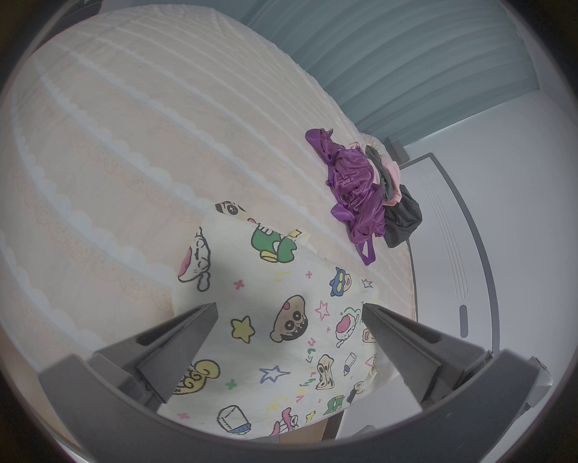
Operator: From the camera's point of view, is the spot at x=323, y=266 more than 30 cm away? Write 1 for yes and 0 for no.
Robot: 0
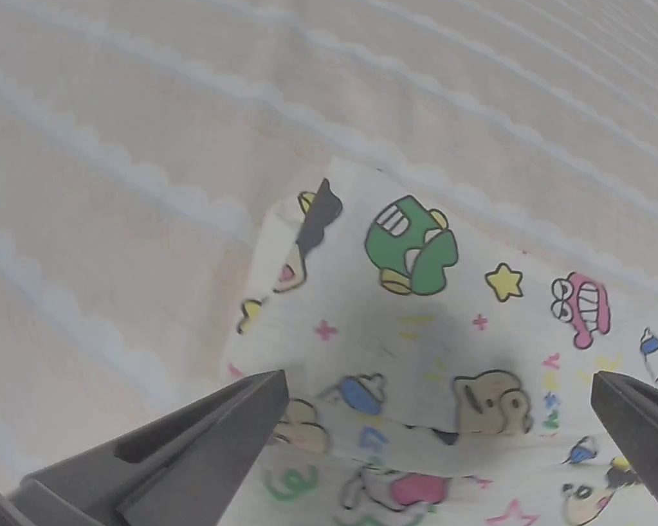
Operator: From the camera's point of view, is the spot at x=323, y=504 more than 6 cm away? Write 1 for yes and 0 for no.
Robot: 1
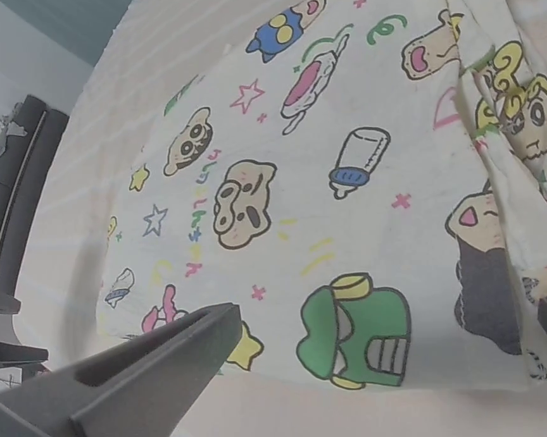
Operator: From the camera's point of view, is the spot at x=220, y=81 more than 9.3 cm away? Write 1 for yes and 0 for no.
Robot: 1
